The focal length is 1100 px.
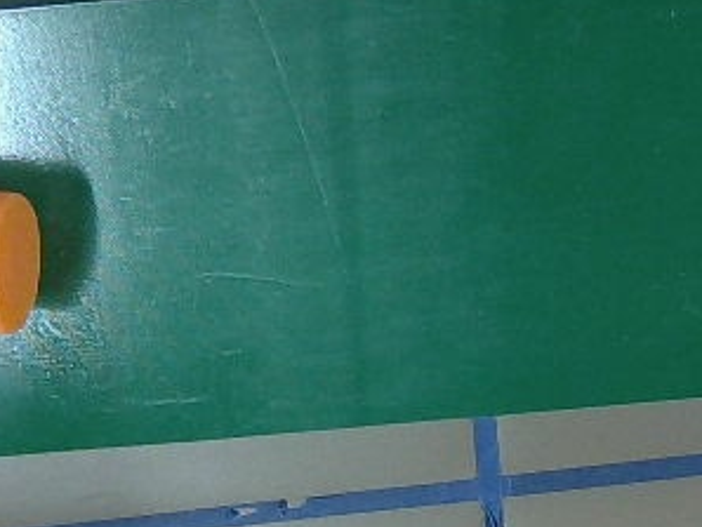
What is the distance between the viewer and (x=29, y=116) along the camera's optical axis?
371 millimetres

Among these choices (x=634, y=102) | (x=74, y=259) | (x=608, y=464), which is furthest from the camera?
(x=608, y=464)

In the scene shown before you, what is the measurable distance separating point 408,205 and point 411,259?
1.8 cm

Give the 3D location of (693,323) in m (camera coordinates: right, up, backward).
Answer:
(0.117, -0.020, -0.366)

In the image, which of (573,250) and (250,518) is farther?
(250,518)

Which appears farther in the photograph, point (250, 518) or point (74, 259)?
point (250, 518)

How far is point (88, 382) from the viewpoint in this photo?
1.262 ft

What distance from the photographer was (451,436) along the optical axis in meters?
0.456

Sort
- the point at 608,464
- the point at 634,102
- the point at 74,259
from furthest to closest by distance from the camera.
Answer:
the point at 608,464 > the point at 74,259 > the point at 634,102

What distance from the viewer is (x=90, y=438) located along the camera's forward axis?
0.388m

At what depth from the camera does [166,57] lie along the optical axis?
1.191 ft

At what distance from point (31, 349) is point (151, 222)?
0.062 metres

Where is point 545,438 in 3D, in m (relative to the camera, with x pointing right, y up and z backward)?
(0.082, -0.074, -0.454)

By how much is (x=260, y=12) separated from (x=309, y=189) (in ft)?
0.189

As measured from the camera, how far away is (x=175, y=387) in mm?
383

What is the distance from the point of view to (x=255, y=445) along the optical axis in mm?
462

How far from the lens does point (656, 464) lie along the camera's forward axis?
0.453 m

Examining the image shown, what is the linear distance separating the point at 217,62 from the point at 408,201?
75 millimetres

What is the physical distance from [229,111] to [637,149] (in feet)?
0.438

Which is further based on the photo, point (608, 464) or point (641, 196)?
point (608, 464)

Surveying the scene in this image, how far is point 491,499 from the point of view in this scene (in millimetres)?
460

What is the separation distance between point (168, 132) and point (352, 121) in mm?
60

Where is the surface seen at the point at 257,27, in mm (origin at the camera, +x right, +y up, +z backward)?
(-29, 75, -359)
